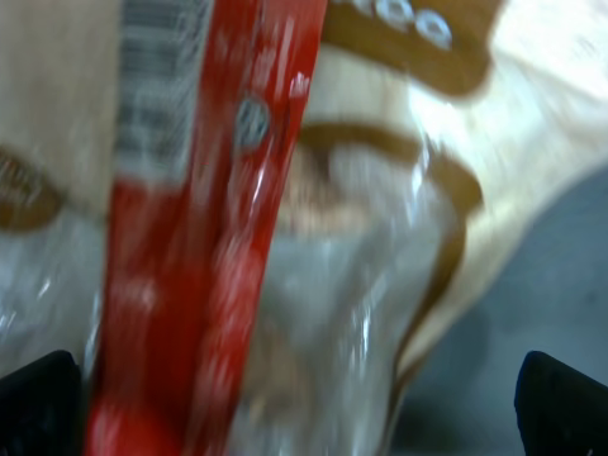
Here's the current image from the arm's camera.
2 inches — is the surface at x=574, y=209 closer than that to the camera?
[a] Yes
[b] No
[b]
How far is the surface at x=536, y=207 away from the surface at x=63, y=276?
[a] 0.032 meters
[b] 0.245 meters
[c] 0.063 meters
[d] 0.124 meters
[d]
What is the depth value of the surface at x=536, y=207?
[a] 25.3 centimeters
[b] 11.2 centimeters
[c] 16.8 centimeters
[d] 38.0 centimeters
[b]
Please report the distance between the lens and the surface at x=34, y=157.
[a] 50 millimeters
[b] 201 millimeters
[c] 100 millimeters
[c]
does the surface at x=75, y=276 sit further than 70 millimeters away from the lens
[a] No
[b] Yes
[b]
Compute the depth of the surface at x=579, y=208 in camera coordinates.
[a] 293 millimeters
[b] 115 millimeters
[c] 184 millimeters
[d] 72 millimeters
[b]
